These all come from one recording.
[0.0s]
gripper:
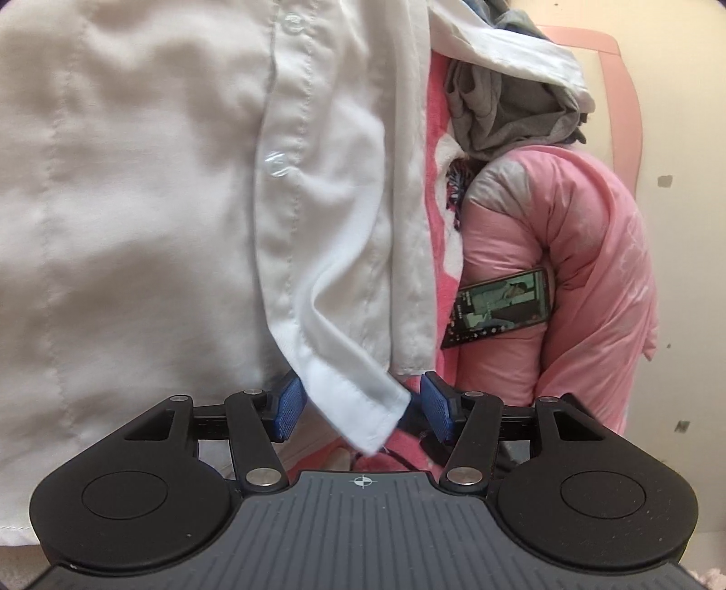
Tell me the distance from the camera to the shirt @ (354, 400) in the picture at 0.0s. 15.8 centimeters
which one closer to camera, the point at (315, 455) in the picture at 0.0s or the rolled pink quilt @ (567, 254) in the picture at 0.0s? the point at (315, 455) in the picture at 0.0s
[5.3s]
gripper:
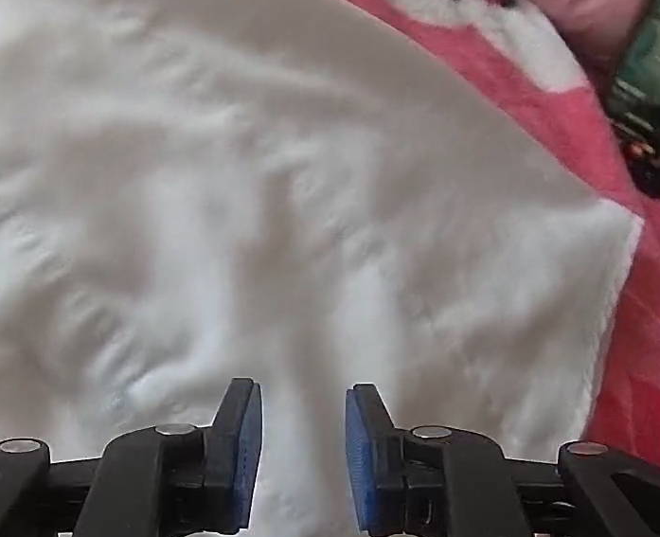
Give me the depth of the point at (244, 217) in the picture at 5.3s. 23.3 centimeters
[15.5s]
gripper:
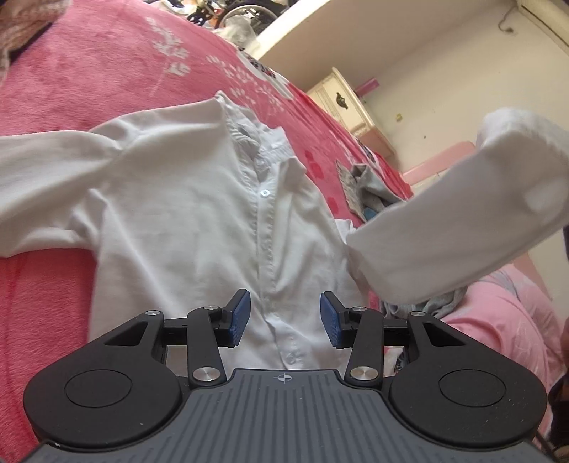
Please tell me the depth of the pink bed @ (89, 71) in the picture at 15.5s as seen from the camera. 21.1 centimeters
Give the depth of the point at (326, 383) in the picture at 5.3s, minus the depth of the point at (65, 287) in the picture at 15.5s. 8.5 centimeters
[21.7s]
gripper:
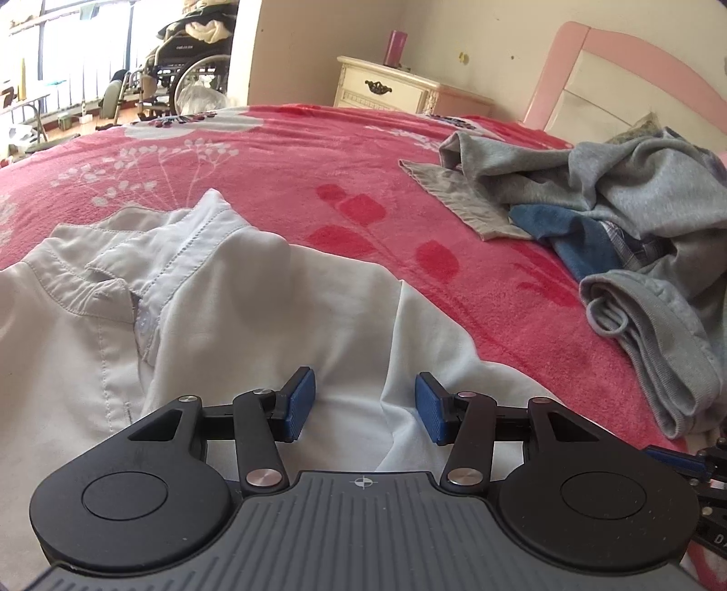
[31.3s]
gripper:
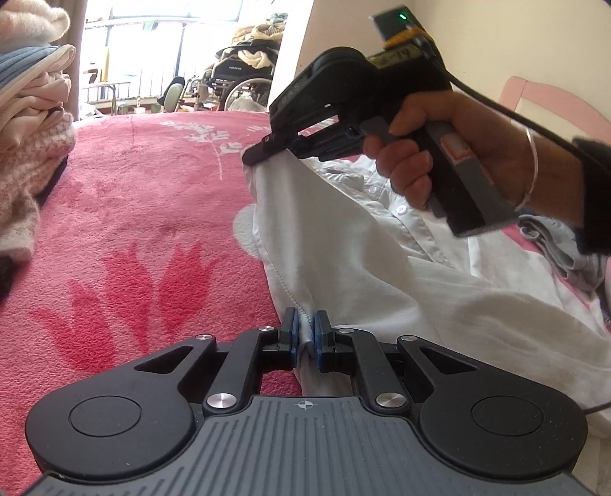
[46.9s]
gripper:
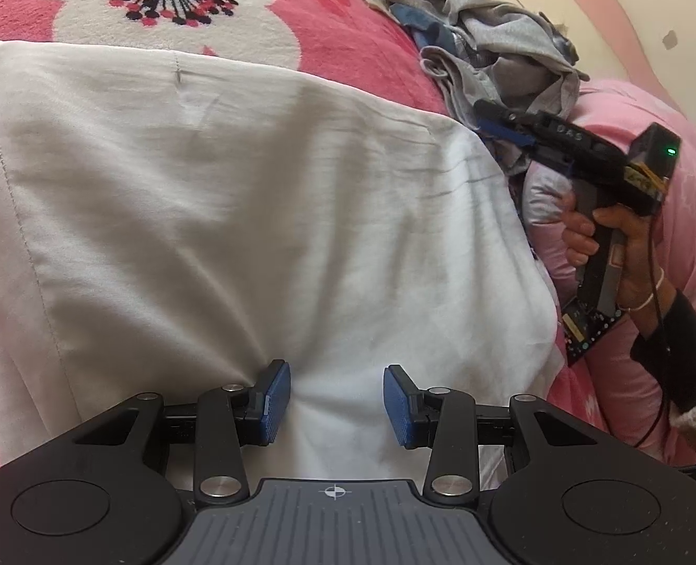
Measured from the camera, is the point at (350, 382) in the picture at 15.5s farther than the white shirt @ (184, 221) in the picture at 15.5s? no
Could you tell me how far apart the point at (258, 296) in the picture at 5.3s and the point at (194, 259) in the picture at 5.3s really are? 2.3 centimeters
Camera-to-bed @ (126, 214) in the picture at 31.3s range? 21.6 centimeters
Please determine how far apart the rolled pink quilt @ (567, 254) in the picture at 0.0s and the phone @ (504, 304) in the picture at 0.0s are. 11.4 centimeters
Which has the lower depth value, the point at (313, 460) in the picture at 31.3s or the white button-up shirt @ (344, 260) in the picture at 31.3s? the point at (313, 460) in the picture at 31.3s
